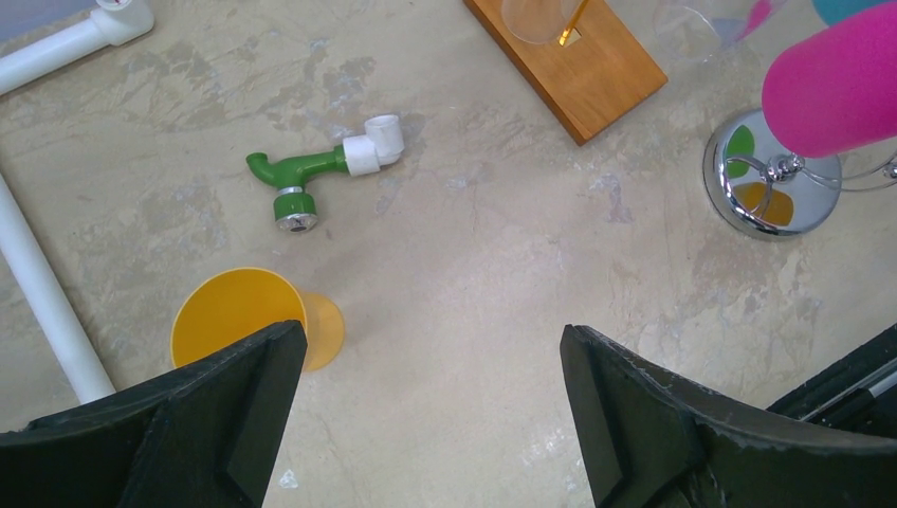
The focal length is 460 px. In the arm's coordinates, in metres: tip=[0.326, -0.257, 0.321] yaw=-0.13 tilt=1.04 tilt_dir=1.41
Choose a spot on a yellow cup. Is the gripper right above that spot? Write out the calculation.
Yellow cup: pixel (248, 298)
Where the gripper would land: (427, 342)
Gap right in the image ≈ -0.119 m
Gap up in the image ≈ 0.026 m
Image right, in the arm's axes = (cos(yaw), sin(yaw)) = (cos(-0.13), sin(-0.13)) = (0.992, -0.130)
Image up, in the arm's axes = (-sin(yaw), cos(yaw)) = (0.130, 0.992)
Move = gap right × image right + gap up × image up = -0.119 × (0.992, -0.130) + 0.026 × (0.130, 0.992) = (-0.115, 0.041) m
Target = tip + move = (0.326, -0.257) + (-0.115, 0.041) = (0.211, -0.216) m
Length of the move = √((-0.115)² + 0.041²) = 0.122 m
Lined up (within 0.02 m)? 0.122 ≥ 0.02, so no
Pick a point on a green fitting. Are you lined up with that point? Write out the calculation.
Green fitting: pixel (288, 175)
Where the gripper would land: (427, 342)
Gap right in the image ≈ -0.136 m
Gap up in the image ≈ 0.155 m
Image right, in the arm's axes = (cos(yaw), sin(yaw)) = (cos(-0.13), sin(-0.13)) = (0.992, -0.130)
Image up, in the arm's axes = (-sin(yaw), cos(yaw)) = (0.130, 0.992)
Move = gap right × image right + gap up × image up = -0.136 × (0.992, -0.130) + 0.155 × (0.130, 0.992) = (-0.115, 0.171) m
Target = tip + move = (0.326, -0.257) + (-0.115, 0.171) = (0.211, -0.086) m
Length of the move = √((-0.115)² + 0.171²) = 0.206 m
Lined up (within 0.02 m)? 0.206 ≥ 0.02, so no
